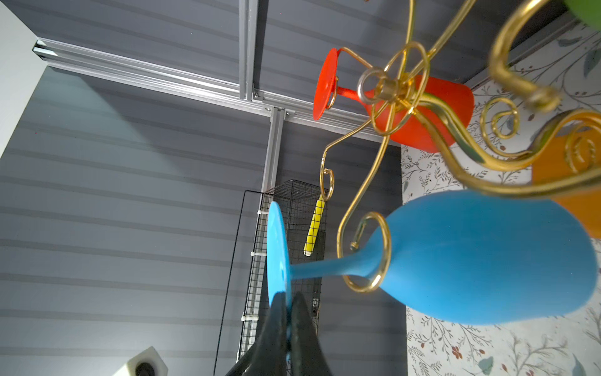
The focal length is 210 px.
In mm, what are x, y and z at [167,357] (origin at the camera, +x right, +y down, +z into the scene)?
(-247, 331, 426)

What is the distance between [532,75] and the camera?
33.3cm

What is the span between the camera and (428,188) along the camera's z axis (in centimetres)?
49.8

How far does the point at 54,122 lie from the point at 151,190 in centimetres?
26.0

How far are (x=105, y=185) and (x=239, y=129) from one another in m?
0.32

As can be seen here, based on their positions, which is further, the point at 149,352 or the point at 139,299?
the point at 139,299

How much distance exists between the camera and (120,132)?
503mm

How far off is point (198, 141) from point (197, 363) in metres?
0.46

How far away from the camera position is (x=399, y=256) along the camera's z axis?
0.392ft

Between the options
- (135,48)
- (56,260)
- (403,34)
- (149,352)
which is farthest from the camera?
(135,48)

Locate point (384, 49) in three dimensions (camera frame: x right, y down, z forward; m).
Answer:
(0.188, -0.247, 0.413)

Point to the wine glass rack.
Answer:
[387, 87]

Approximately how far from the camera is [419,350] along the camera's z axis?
457 mm

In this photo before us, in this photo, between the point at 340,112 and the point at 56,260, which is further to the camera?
the point at 340,112

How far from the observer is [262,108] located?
0.58 meters

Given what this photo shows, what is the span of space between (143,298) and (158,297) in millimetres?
28

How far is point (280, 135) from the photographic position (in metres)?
0.56

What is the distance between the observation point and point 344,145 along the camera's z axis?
0.63 metres
